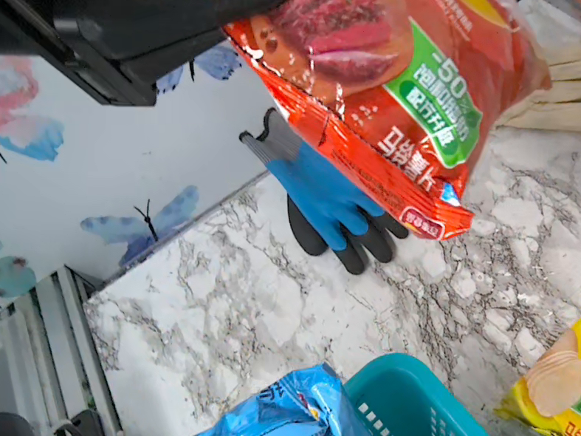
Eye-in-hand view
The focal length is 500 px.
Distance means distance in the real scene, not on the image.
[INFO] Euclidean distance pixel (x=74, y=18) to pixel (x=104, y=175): 47.5 centimetres.
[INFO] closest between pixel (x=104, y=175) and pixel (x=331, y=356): Pixel (x=331, y=356).
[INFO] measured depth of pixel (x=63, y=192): 66.6 centimetres.
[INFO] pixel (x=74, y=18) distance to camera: 21.8 centimetres.
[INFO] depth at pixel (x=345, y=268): 53.8 centimetres.
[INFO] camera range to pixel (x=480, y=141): 24.1 centimetres.
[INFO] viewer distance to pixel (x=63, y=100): 61.7 centimetres.
